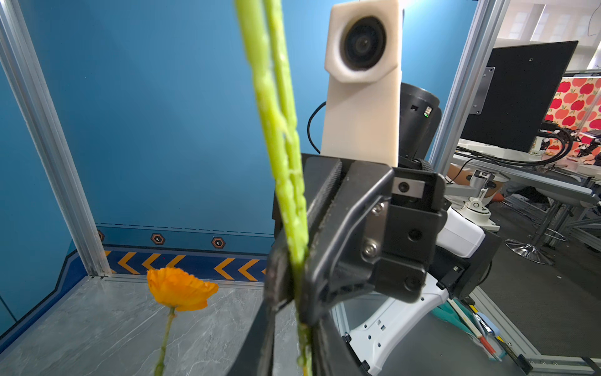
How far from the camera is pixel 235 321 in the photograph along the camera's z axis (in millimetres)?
576

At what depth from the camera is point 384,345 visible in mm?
368

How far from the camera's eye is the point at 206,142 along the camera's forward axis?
56.5 cm

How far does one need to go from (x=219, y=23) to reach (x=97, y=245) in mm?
737

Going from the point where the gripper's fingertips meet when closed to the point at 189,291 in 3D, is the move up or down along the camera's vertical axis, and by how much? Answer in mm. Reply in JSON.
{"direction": "down", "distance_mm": 35}

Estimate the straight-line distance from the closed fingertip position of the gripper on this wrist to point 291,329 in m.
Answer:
0.567

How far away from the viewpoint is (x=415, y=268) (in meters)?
0.114

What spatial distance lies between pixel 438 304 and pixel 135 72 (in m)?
0.789

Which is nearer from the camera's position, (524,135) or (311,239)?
(311,239)

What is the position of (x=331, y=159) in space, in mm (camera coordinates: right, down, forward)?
(22, -13, 119)

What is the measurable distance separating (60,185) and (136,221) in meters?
0.204

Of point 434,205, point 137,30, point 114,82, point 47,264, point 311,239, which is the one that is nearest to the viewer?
point 311,239

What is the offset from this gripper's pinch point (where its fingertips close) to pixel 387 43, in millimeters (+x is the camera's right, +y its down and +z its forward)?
(44, -111, 2)

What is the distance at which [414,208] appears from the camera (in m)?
0.122

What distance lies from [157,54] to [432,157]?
0.724m

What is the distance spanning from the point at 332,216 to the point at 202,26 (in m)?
0.557

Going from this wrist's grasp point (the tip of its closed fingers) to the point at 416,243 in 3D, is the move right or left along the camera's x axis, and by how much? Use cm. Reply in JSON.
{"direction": "right", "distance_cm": 7.0}

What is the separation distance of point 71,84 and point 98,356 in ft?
1.987

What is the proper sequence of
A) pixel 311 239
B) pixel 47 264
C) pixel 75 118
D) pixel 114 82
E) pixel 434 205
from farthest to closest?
pixel 47 264 → pixel 75 118 → pixel 114 82 → pixel 434 205 → pixel 311 239

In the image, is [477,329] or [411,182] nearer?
[411,182]

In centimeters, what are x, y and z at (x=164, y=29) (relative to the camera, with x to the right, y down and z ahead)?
(-28.7, -32.2, 46.9)

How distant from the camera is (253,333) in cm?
7.0

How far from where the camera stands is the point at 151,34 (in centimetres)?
47.3

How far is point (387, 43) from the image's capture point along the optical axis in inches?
3.77

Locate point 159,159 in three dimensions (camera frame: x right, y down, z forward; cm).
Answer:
(-37.0, -6.4, 58.6)

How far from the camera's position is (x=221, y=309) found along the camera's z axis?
0.602 metres
